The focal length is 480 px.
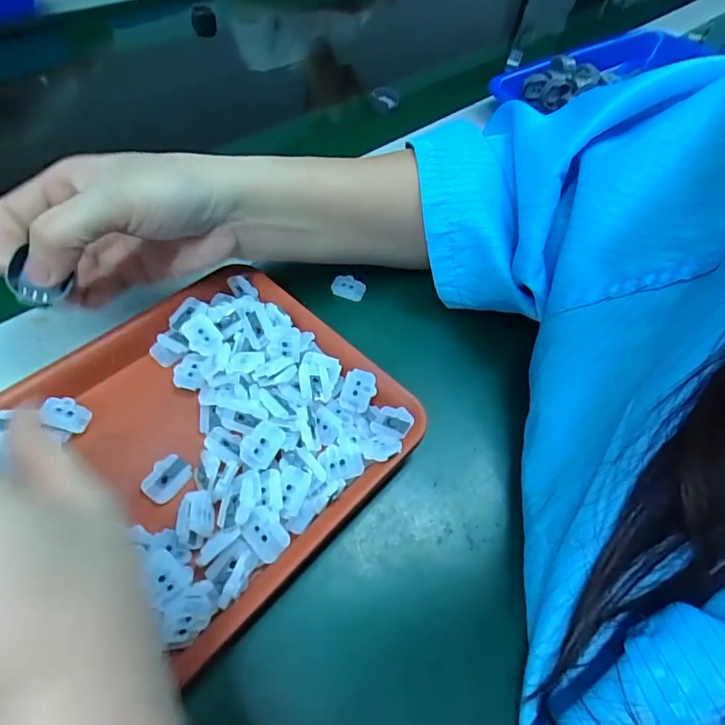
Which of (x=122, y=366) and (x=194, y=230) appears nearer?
(x=194, y=230)

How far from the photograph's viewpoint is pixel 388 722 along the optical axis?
0.661ft

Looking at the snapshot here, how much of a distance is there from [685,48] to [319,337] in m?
0.711

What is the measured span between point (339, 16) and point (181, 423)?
1.191 metres

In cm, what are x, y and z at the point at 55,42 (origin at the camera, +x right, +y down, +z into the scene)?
(-42.2, -44.0, 63.0)

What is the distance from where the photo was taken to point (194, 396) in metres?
0.255

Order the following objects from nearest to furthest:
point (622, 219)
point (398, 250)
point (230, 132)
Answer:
point (622, 219) → point (398, 250) → point (230, 132)

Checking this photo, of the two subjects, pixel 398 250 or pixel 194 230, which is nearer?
pixel 194 230

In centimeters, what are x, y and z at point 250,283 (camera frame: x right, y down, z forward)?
(-6.7, -4.8, 28.4)

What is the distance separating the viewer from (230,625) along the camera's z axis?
0.610ft

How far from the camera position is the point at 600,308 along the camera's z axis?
226 millimetres

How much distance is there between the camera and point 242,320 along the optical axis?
26.5 centimetres

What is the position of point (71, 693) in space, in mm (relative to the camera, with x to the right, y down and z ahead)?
(-67, 75, 111)

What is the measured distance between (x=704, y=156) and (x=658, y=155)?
18 millimetres

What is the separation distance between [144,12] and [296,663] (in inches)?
32.32

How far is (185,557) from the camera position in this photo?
0.679ft

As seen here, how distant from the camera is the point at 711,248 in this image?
19.6 cm

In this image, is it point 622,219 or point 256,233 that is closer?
point 622,219

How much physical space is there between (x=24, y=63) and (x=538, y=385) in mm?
805

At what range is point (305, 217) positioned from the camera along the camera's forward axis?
254 mm

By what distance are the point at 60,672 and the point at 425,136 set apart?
0.988 feet

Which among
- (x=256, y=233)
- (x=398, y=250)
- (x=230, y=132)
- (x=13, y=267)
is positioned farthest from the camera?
(x=230, y=132)

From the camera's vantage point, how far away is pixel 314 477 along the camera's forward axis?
0.229 meters
